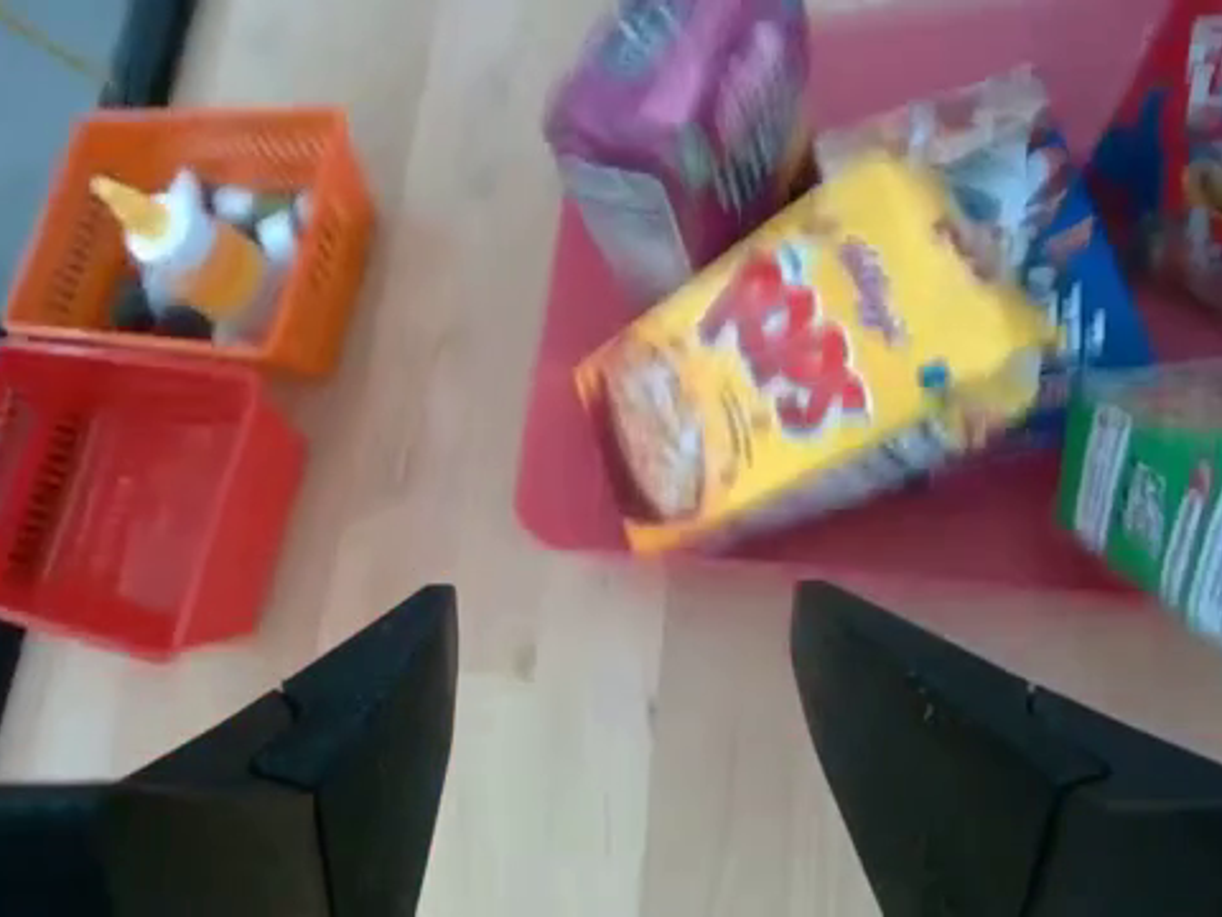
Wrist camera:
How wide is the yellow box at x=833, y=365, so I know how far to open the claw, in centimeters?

8.3 cm.

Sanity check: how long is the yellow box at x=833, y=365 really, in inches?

4.7 in.

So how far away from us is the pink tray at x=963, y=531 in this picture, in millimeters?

272 mm.

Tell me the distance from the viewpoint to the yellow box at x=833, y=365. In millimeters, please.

225 mm.

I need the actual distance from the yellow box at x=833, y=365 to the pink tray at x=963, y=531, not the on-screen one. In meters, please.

0.091 m.

